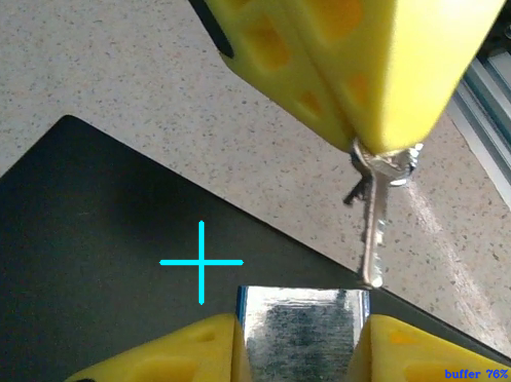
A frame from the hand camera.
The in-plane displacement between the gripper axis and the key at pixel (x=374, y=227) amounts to 13 mm to the right and 35 mm up.
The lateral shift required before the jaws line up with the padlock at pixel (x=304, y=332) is 1 mm to the right.
